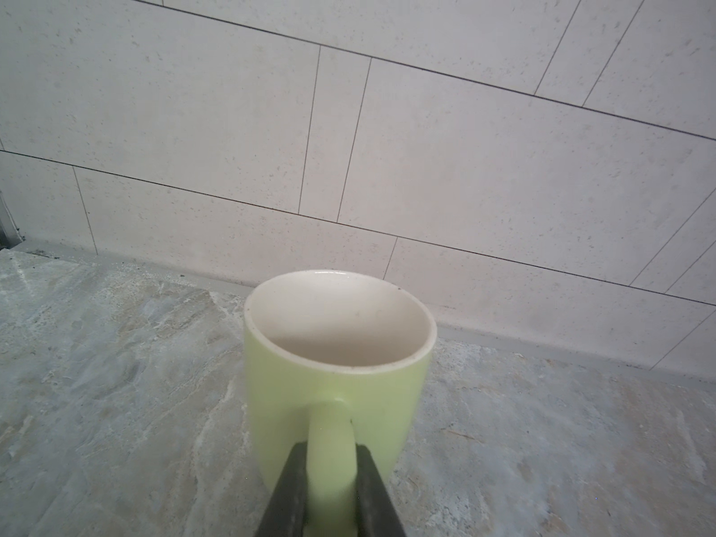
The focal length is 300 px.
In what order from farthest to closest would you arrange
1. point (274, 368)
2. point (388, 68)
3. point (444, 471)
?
point (388, 68) → point (444, 471) → point (274, 368)

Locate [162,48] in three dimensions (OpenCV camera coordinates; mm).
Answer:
(-147, -154, 217)

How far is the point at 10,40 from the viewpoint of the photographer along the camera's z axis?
0.680 feet

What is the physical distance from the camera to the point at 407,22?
0.219m

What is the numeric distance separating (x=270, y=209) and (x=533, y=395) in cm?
28.3

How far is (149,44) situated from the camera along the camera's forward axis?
215 millimetres

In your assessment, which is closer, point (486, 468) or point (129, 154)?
point (486, 468)

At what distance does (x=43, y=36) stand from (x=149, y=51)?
0.080 meters

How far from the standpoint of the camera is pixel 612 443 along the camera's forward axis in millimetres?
256

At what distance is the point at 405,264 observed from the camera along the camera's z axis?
314mm

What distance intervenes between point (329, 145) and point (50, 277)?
266mm

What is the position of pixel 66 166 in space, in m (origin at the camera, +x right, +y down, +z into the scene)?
(-0.270, -0.089, 0.253)

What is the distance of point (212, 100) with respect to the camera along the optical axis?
23.4cm

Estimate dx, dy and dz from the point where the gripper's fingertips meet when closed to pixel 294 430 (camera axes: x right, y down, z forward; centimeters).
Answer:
(-1.0, -0.4, 0.9)

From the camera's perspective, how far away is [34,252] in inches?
10.74

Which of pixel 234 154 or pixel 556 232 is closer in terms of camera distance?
pixel 234 154

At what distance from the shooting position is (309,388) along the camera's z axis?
9.4 cm

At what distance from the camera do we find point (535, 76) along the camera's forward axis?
0.239m

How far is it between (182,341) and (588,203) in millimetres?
359

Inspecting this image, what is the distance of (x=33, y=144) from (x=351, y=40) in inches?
11.40

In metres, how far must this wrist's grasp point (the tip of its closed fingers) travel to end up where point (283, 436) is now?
0.019

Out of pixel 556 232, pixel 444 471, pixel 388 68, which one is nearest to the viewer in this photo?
pixel 444 471

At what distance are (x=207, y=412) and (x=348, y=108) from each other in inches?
9.14

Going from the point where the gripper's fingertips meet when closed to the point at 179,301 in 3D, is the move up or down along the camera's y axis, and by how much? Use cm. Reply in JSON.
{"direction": "up", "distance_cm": 2.8}

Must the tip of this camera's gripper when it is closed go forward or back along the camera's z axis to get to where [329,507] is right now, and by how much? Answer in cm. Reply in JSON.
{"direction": "back", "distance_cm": 2.2}

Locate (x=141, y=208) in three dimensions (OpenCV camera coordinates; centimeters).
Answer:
(-21.4, -5.5, 27.5)
